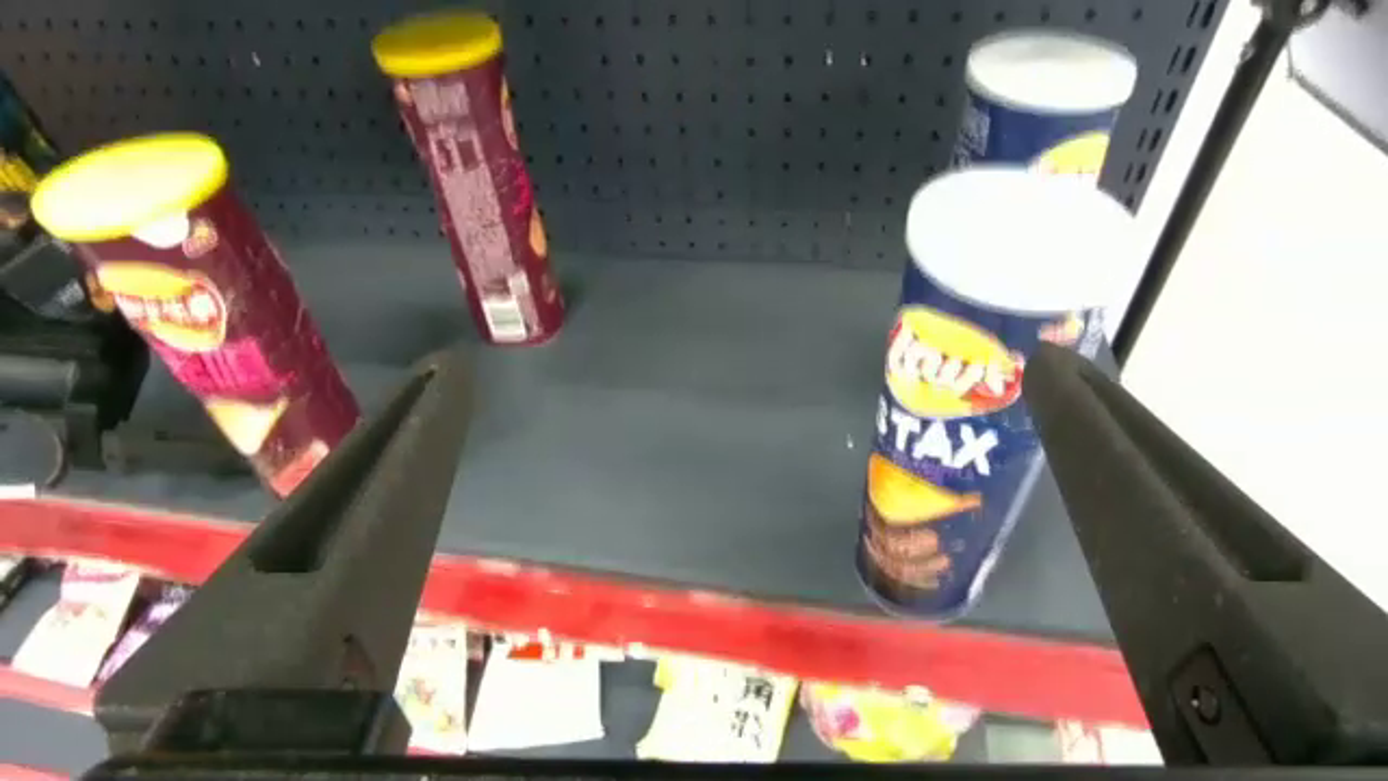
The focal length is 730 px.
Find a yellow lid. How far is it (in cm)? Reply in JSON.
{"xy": [441, 42], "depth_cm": 38.5}
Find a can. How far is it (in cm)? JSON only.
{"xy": [137, 198], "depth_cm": 27.5}
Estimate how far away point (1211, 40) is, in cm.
41.6
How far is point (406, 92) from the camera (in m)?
0.386
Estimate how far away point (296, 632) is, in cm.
7.0
